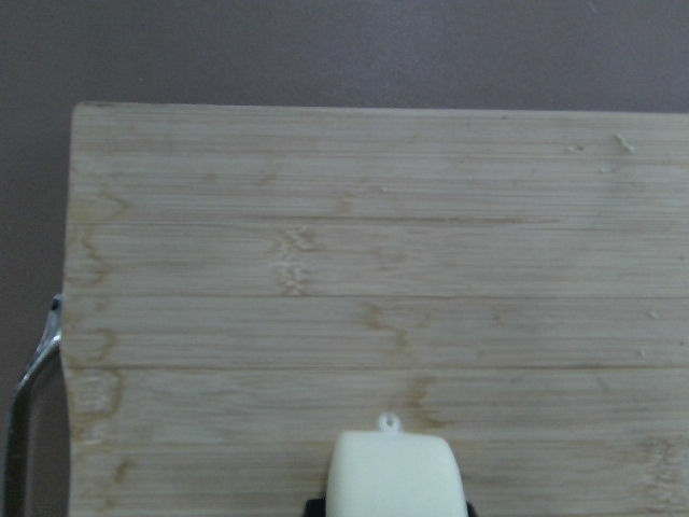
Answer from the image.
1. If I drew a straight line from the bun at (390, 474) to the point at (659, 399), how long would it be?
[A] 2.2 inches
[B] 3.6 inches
B
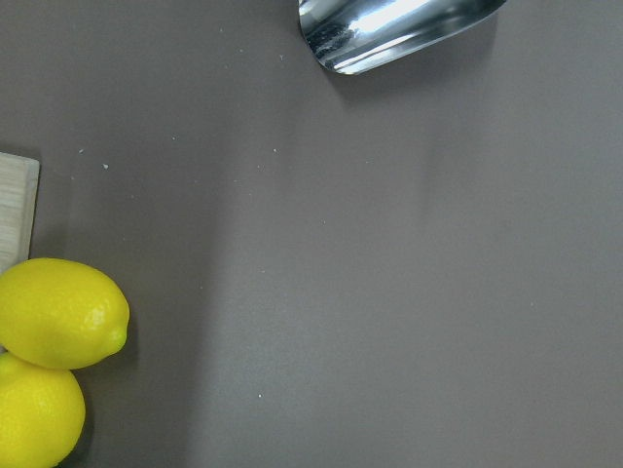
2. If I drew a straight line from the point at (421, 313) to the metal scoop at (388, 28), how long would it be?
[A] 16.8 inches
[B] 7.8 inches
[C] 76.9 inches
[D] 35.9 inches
B
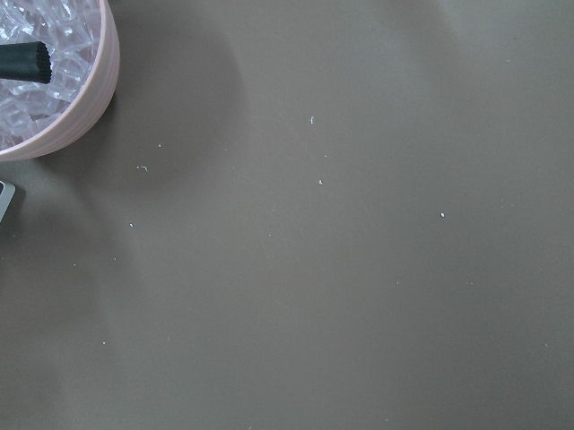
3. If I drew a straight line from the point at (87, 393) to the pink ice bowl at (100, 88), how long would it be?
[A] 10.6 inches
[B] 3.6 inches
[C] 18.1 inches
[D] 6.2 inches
A
